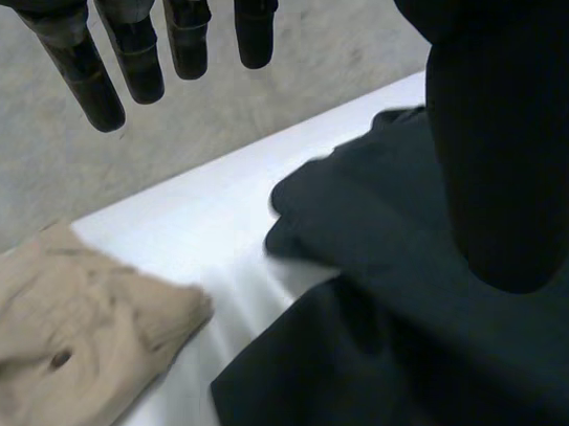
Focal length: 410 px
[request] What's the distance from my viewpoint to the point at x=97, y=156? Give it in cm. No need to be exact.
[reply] 64 cm.
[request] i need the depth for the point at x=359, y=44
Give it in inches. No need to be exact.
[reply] 29 in.
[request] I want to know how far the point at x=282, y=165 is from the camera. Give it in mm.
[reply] 549 mm.
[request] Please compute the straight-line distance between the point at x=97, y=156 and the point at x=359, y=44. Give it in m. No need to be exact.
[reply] 0.49 m.
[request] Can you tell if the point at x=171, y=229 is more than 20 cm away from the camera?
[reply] Yes.
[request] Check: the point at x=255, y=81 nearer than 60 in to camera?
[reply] Yes.
